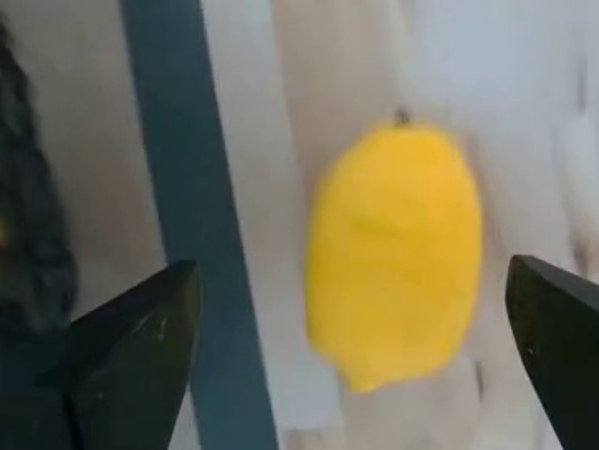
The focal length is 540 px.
Q1. width of the yellow fruit near (397, 234), in centimetres? Roughly is fine. Tell me briefly.
A1. 4 centimeters

Q2. Longest side of the yellow fruit near (397, 234) — how long, in centimetres? Roughly is fine. Tell me briefly.
A2. About 6 centimeters.

